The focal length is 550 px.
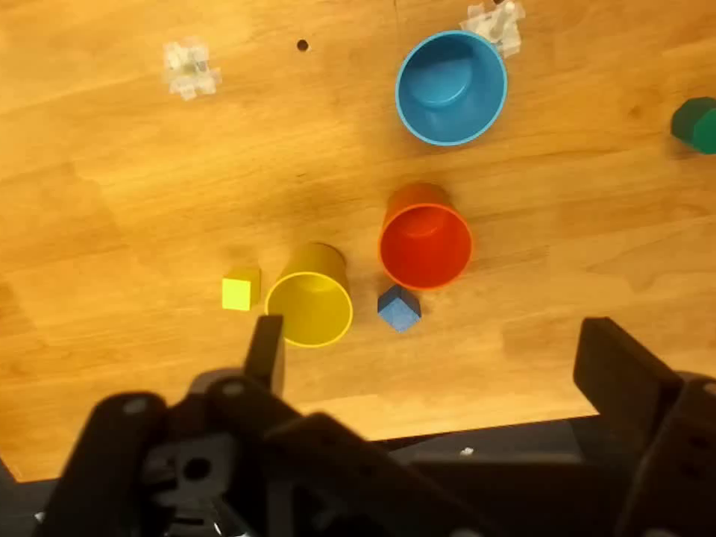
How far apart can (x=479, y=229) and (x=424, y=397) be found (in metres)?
0.210

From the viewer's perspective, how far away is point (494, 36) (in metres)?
0.451

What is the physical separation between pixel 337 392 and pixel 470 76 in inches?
14.28

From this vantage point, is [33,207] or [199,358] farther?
[199,358]

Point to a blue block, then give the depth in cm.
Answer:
(400,308), 53.7 cm

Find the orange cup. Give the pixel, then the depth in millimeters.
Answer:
[426, 247], 511 millimeters

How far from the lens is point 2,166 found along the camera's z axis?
51.0 centimetres

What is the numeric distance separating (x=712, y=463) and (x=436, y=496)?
0.047 metres

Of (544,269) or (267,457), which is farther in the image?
(544,269)

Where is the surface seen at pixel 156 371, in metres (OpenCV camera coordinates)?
(-0.233, 0.120, 0.619)

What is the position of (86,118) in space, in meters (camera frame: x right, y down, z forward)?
(-0.248, -0.137, 0.488)

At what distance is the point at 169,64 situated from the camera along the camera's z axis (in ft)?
1.525

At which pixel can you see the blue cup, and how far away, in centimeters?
(450, 88), 46.6 centimeters

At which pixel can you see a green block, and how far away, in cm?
(709, 126), 44.5 cm

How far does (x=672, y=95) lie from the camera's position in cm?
47.0

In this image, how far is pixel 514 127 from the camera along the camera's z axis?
0.485 meters

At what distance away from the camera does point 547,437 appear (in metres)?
0.979

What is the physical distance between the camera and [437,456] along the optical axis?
1.006 meters

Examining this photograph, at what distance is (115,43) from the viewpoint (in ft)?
1.504

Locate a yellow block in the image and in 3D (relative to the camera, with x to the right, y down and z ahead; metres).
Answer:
(240, 289), at (-0.115, 0.021, 0.530)

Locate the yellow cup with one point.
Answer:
(312, 309)

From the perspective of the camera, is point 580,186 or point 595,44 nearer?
point 595,44

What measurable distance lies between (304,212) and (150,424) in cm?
43.4
